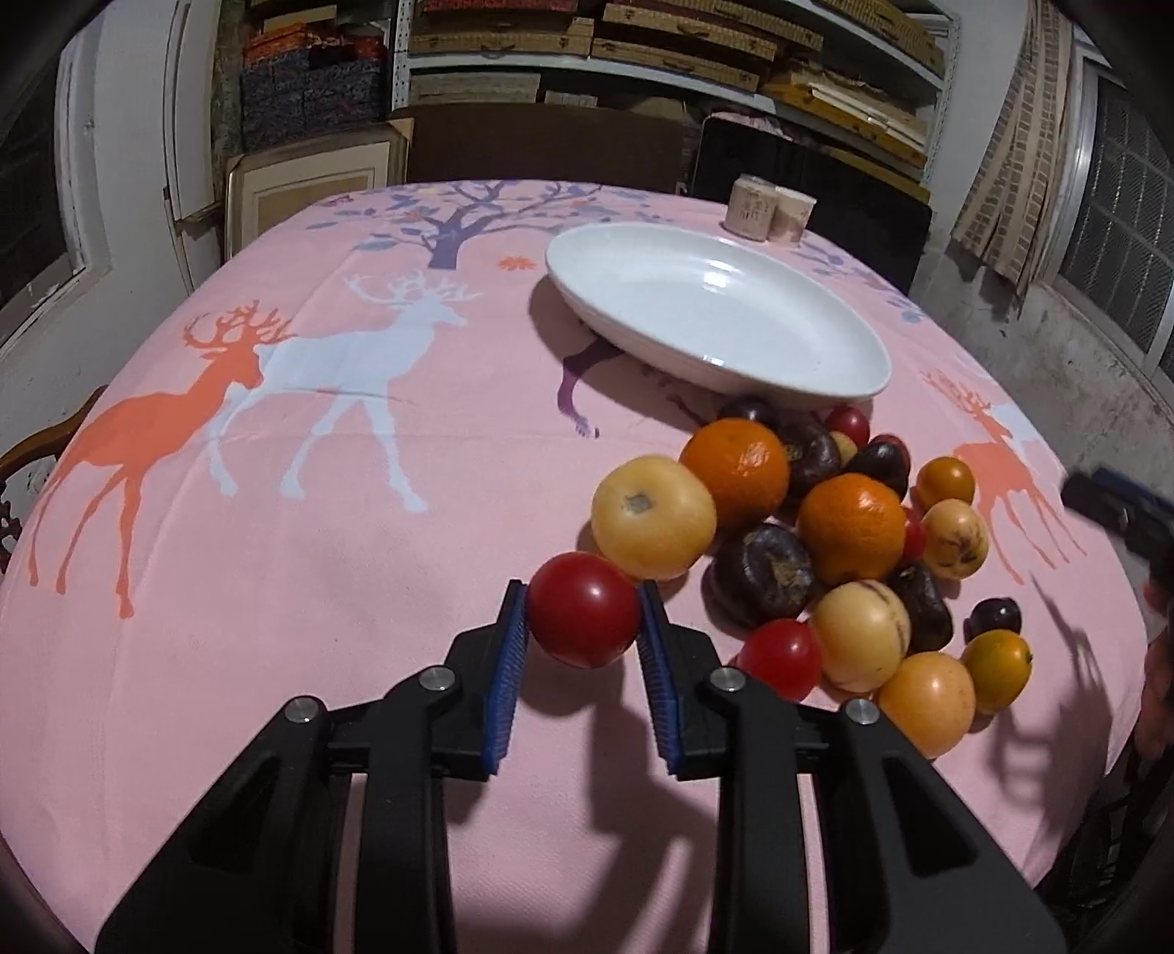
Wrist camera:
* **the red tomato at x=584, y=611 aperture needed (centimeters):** 3.0
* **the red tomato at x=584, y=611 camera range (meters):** 0.105
